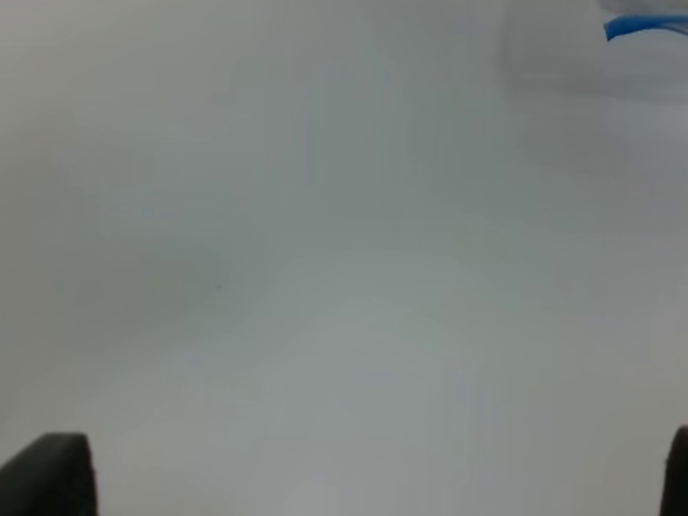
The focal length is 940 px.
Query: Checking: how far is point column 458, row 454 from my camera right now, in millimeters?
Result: Roughly 408 millimetres.
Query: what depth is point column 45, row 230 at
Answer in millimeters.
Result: I'd say 477 millimetres.
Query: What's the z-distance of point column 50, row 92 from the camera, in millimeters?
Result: 530 millimetres.
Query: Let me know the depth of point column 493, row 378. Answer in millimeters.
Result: 431 millimetres or so.
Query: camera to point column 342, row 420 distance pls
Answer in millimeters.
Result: Depth: 417 millimetres.
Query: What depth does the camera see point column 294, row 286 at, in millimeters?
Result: Roughly 460 millimetres.
